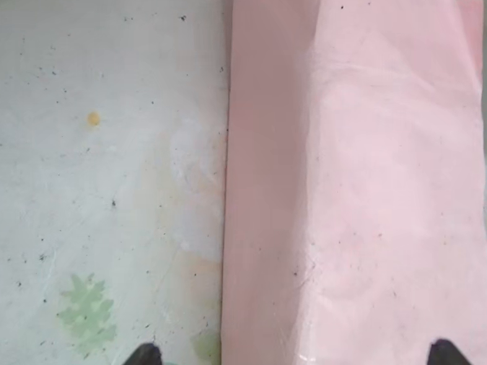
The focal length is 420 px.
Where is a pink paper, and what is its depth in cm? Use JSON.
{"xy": [355, 171], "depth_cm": 19.1}
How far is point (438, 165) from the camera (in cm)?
22.9
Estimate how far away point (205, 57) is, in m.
0.24
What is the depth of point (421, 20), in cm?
22.7
